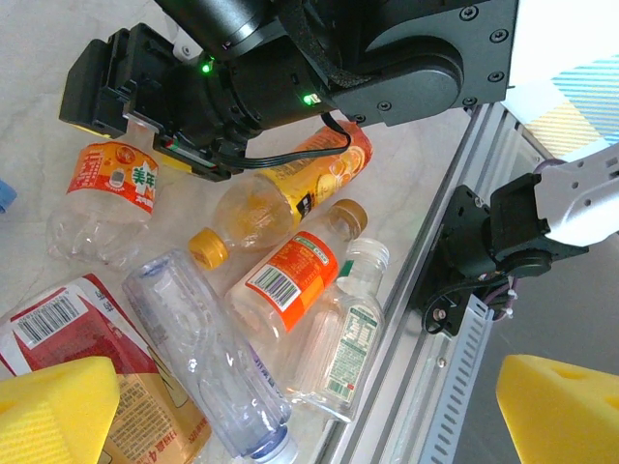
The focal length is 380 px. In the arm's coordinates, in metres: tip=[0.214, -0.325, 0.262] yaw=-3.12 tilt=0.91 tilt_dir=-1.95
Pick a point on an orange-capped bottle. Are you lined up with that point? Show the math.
Orange-capped bottle: at (106, 198)
Going straight down, the gripper lands at: (177, 377)
Gap right in the picture: about -0.062 m
Gap up in the picture: about 0.115 m
Picture right, in the arm's axes = (cos(yaw), sin(yaw)) = (cos(-3.12), sin(-3.12)) = (-1.000, -0.022)
Picture up, in the arm's axes = (-sin(yaw), cos(yaw)) = (0.022, -1.000)
Move = gap right * picture right + gap up * picture up = -0.062 * (-1.000, -0.022) + 0.115 * (0.022, -1.000) = (0.065, -0.114) m
Goal = tip + move = (0.214, -0.325) + (0.065, -0.114) = (0.279, -0.439) m
Distance to move = sqrt(0.065^2 + (-0.114)^2) = 0.131 m
Lined up (within 0.02 m)? 0.131 >= 0.02, so no
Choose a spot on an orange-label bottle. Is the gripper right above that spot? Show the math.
Orange-label bottle: at (290, 280)
Going straight down, the gripper lands at: (177, 377)
Gap right in the picture: about 0.076 m
Gap up in the picture: about 0.071 m
Picture right, in the arm's axes = (cos(yaw), sin(yaw)) = (cos(-3.12), sin(-3.12)) = (-1.000, -0.022)
Picture up, in the arm's axes = (-sin(yaw), cos(yaw)) = (0.022, -1.000)
Move = gap right * picture right + gap up * picture up = 0.076 * (-1.000, -0.022) + 0.071 * (0.022, -1.000) = (-0.074, -0.073) m
Goal = tip + move = (0.214, -0.325) + (-0.074, -0.073) = (0.140, -0.398) m
Distance to move = sqrt((-0.074)^2 + (-0.073)^2) = 0.104 m
Lined up (within 0.02 m)? 0.104 >= 0.02, so no
